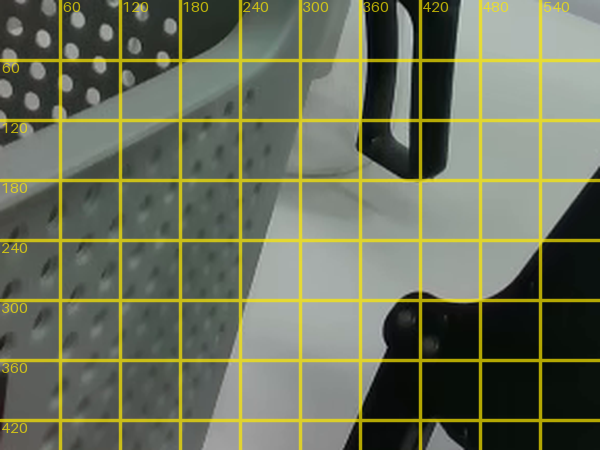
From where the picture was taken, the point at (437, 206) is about 565 mm away.
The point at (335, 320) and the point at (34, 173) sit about 288 mm from each other.
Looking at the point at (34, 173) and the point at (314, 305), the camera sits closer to the point at (34, 173).
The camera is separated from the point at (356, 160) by 575 mm.
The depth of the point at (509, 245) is 547 mm.
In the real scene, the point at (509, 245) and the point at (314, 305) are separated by 117 mm, point to point.
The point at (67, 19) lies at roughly 369 mm from the camera.
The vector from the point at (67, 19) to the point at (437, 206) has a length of 240 mm.
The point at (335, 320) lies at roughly 464 mm from the camera.
